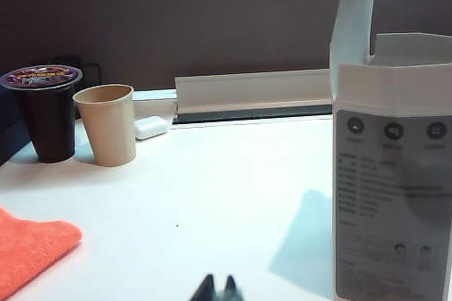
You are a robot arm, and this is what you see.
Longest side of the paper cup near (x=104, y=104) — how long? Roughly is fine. Approx. 11 cm.
